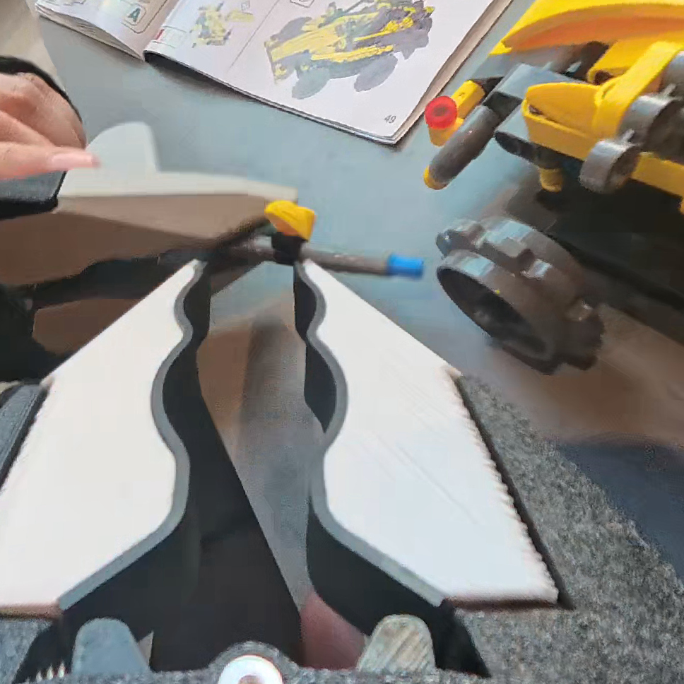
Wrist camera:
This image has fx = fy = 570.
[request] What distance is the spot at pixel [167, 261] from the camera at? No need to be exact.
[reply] Its depth is about 17cm.
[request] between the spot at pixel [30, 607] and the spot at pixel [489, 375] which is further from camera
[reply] The spot at pixel [489, 375] is deeper.
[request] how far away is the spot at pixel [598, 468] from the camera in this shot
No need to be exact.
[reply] Approximately 13cm.
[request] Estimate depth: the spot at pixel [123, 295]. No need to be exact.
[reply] It's about 17cm away.
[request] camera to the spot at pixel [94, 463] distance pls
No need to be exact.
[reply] Depth: 8cm.
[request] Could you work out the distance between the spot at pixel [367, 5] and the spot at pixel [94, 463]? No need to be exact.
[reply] It's about 21cm.
